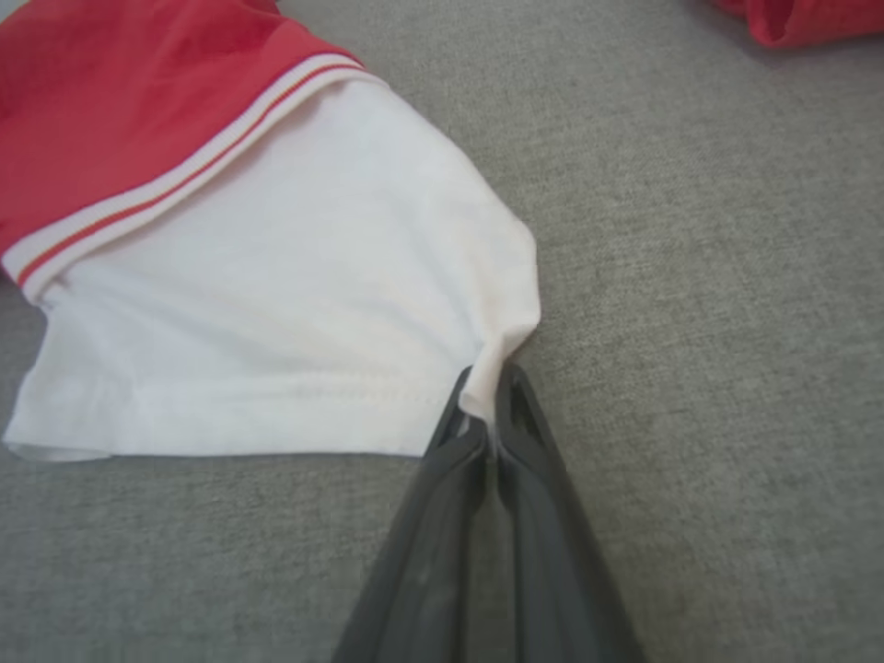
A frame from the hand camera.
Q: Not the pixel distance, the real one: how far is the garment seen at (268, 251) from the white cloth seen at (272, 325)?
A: 0.025 meters.
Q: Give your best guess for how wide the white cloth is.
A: 0.108 meters.
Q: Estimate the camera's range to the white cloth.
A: 0.107 meters.
